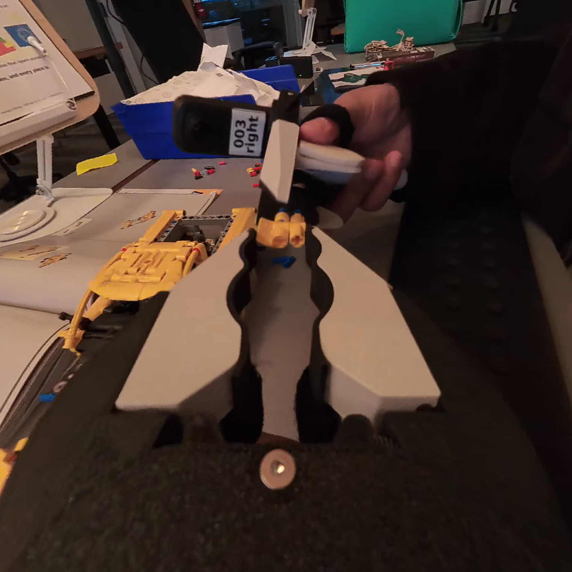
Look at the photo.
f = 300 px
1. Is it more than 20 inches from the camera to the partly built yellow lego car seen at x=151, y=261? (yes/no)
No.
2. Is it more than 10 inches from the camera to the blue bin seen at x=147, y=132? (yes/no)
Yes.
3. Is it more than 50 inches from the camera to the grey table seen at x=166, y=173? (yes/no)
No.
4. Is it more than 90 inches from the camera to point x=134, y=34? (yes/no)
No.
